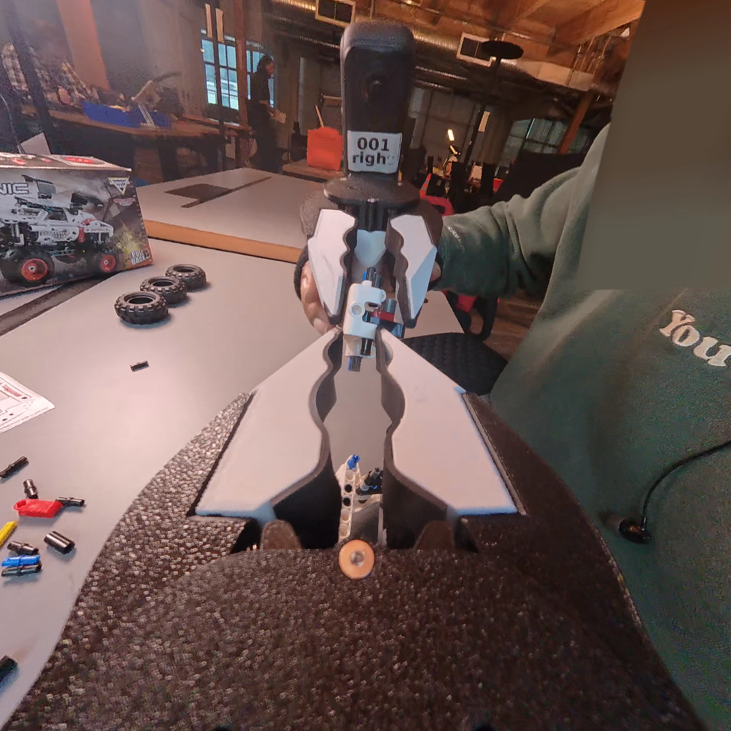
Q1. How far does the grey table near x=205, y=356 lie from the point of view of this shot? Round it.
A1. 14 inches.

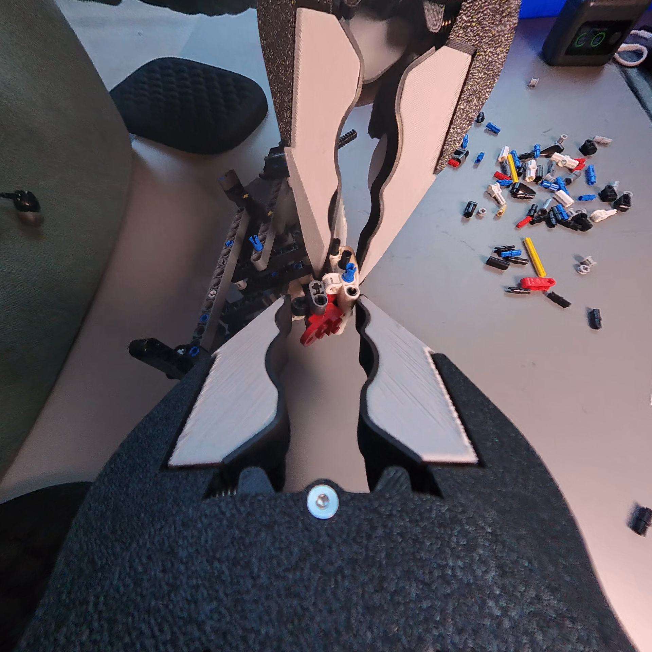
Q2. How far does the yellow axle near x=534, y=256 lie from the point of view of this shot? Round it.
A2. 9 inches.

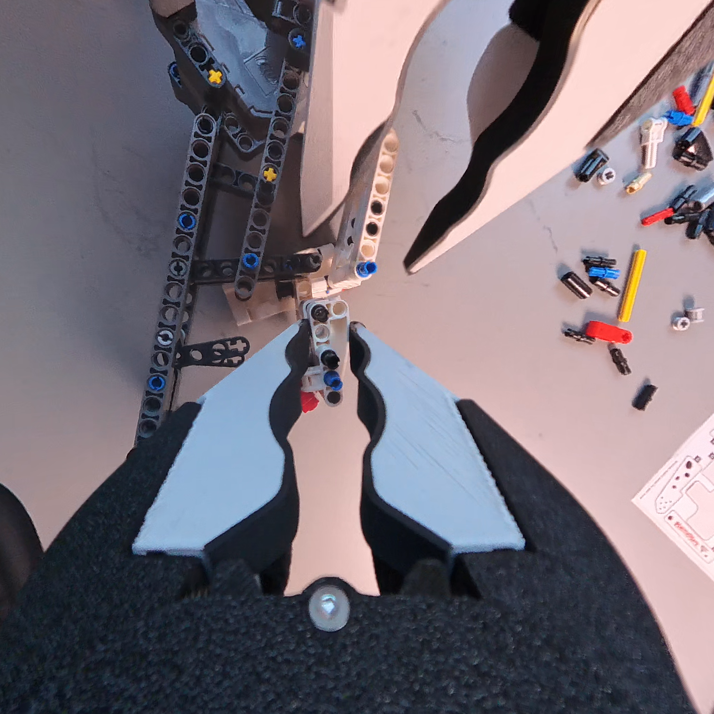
Q3. How far does the point at x=704, y=127 lie from the point of view of this shot? Round it.
A3. 9 inches.

